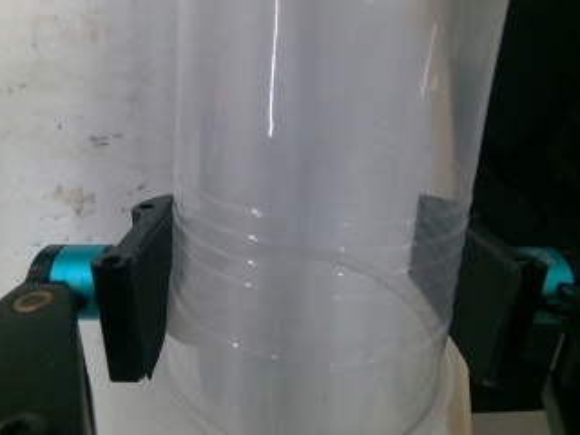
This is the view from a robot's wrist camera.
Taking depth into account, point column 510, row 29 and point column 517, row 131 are 7.8 cm apart.
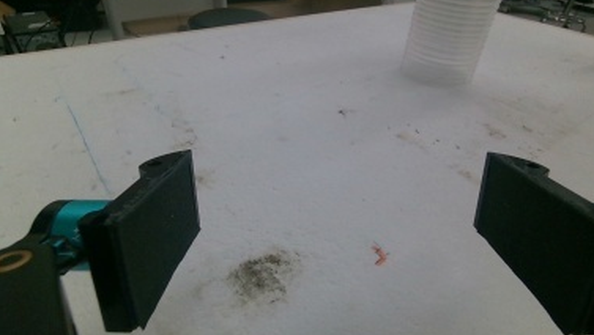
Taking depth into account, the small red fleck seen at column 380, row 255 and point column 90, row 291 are 12.1 cm apart.
